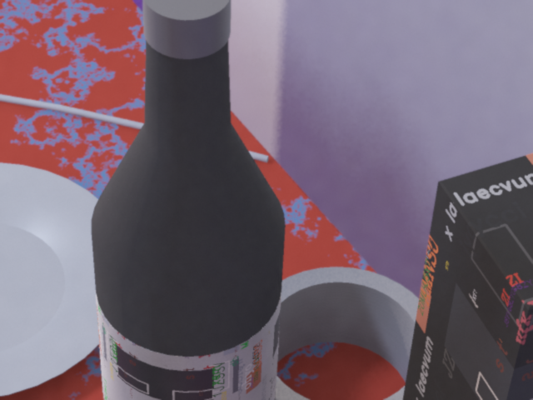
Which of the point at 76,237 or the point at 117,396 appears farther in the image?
the point at 76,237

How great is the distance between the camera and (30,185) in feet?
2.785

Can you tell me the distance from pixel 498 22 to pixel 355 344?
42.6 cm

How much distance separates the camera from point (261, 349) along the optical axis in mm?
620

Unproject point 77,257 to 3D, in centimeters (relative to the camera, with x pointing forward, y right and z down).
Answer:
(82.0, -10.2, 3.1)

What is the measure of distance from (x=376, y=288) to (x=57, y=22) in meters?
0.318

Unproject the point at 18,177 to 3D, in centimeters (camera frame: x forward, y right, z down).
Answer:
(85.2, -13.8, -1.2)

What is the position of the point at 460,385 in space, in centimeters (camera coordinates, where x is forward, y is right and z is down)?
(63.0, 8.0, 7.6)

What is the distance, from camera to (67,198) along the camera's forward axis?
0.843m

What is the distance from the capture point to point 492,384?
0.600 meters

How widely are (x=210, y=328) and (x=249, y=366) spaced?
3.9 centimetres

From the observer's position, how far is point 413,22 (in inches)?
49.12

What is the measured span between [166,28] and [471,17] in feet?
2.280

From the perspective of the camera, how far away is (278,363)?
0.786 m

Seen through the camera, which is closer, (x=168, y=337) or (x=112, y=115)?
(x=168, y=337)

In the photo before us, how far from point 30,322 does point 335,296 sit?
160 mm

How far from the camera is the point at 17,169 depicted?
0.854m

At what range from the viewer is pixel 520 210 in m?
0.585

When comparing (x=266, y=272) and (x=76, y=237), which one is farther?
(x=76, y=237)

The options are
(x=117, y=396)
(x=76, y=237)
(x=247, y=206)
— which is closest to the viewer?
(x=247, y=206)

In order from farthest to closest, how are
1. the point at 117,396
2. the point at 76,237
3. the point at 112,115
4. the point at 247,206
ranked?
the point at 112,115 → the point at 76,237 → the point at 117,396 → the point at 247,206

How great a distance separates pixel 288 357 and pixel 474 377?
18.8 cm

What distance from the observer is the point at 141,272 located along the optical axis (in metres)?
0.572
